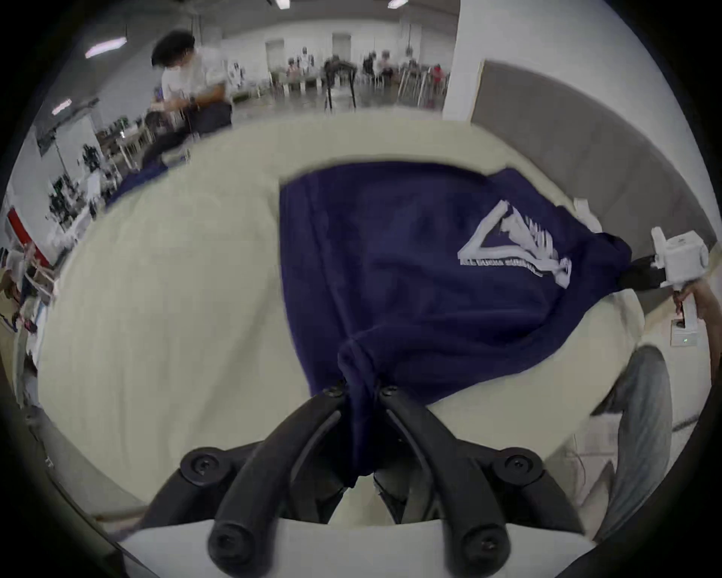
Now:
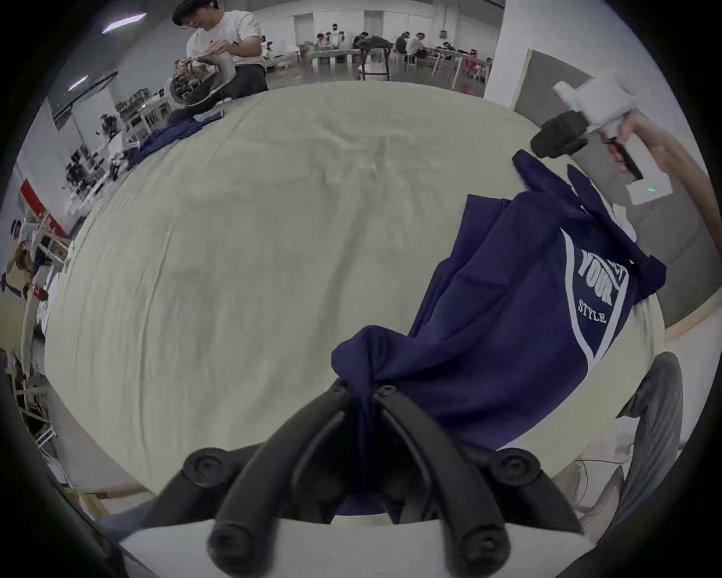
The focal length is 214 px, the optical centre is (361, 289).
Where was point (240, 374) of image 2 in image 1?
[187, 393]
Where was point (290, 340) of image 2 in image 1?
[219, 365]
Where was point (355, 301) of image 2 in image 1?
[267, 331]
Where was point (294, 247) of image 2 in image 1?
[224, 286]
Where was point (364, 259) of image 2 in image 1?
[277, 292]
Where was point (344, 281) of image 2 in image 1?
[260, 313]
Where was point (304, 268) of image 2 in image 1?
[231, 304]
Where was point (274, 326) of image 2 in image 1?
[209, 354]
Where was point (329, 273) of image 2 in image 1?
[249, 307]
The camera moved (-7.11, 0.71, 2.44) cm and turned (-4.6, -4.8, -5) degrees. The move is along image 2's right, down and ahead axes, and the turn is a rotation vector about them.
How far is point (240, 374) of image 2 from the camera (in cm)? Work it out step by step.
Same point in image 1: (187, 393)
Lens distortion: too large to triangulate
Depth by eye ~ 15.0 cm
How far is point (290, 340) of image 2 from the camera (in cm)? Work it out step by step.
Same point in image 1: (219, 365)
Lens distortion: too large to triangulate
Depth by eye ~ 16.3 cm
